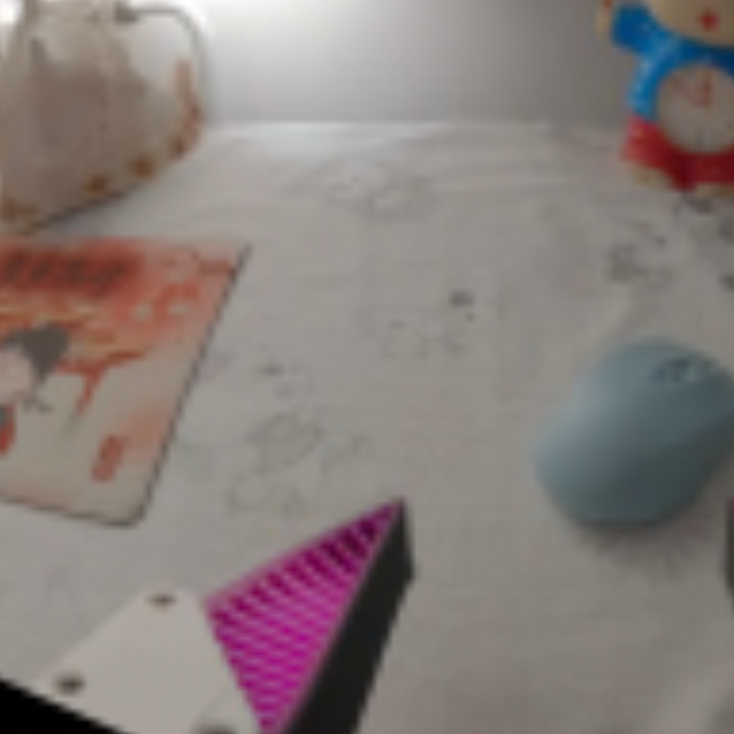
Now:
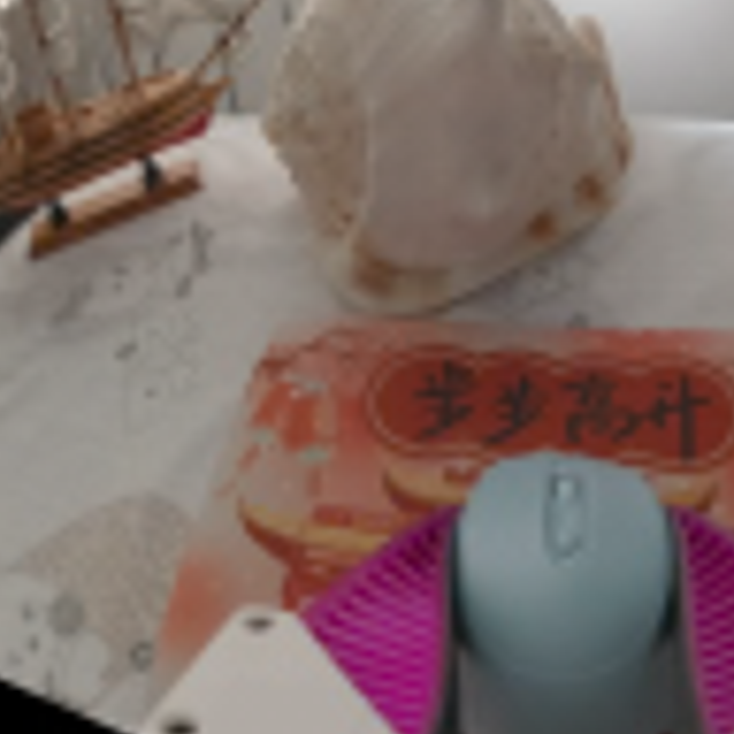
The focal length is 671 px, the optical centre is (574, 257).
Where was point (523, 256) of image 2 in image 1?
[82, 200]
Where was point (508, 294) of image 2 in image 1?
[67, 223]
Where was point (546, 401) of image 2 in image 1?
[52, 270]
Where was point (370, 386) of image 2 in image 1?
out of view
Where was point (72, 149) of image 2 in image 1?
out of view
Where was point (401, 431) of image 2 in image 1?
out of view
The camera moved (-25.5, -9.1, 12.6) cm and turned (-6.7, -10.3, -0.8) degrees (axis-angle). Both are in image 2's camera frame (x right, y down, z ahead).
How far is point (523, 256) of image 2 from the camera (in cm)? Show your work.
In image 1: (82, 200)
Lens distortion: too large to triangulate
Depth ≈ 30.3 cm
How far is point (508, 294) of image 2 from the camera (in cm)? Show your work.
In image 1: (67, 223)
Lens distortion: too large to triangulate
Depth ≈ 29.4 cm
